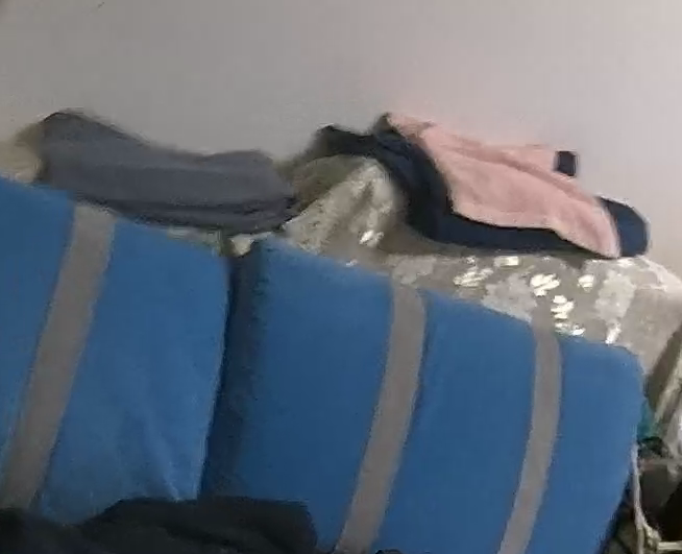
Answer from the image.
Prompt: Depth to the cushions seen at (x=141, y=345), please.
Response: 73.5 centimeters

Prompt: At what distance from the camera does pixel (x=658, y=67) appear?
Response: 126.3 centimeters

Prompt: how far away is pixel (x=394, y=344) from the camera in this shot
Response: 85.6 centimeters

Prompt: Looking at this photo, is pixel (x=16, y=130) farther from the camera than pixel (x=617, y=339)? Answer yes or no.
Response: no

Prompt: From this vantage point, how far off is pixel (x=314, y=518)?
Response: 80.7 centimeters

